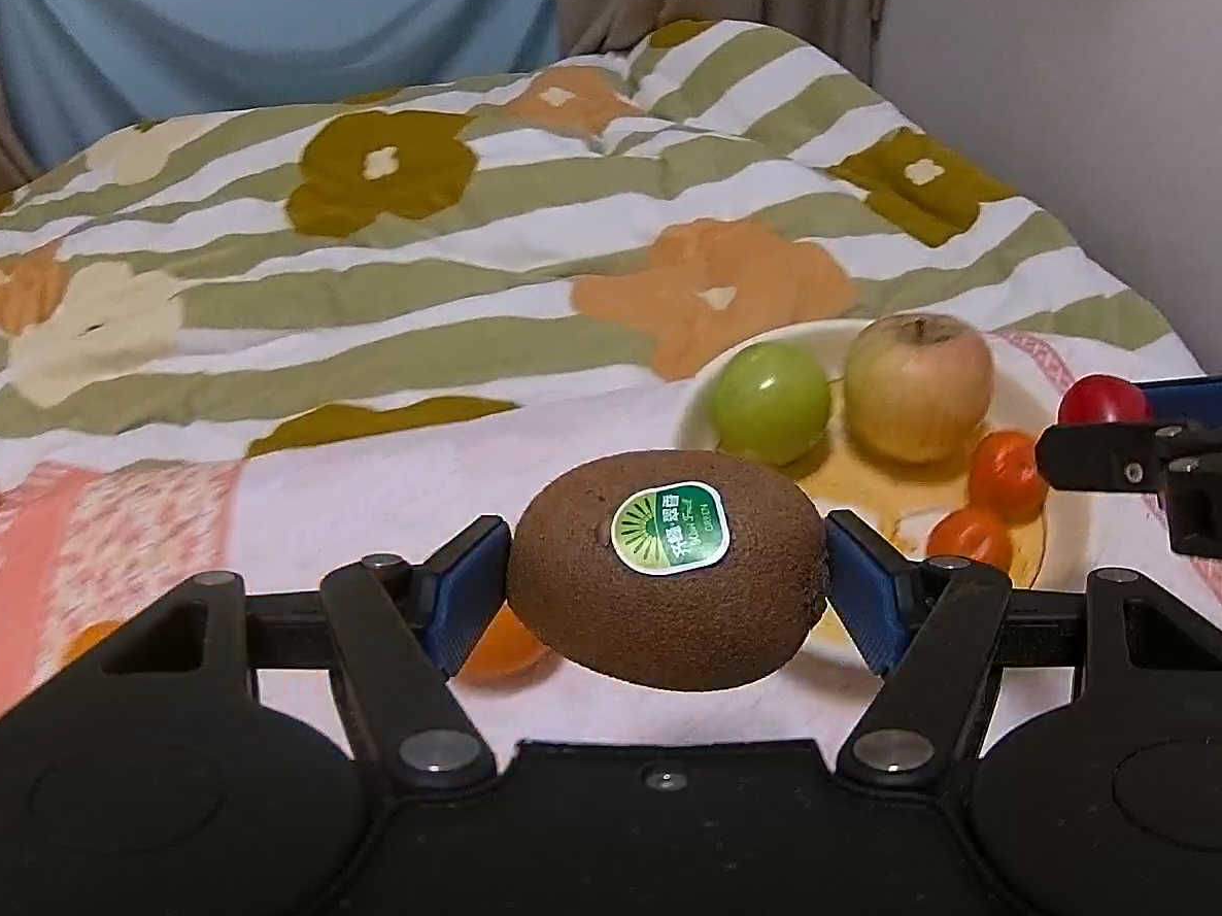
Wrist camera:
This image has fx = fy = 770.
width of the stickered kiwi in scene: 6.1 cm
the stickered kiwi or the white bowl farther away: the white bowl
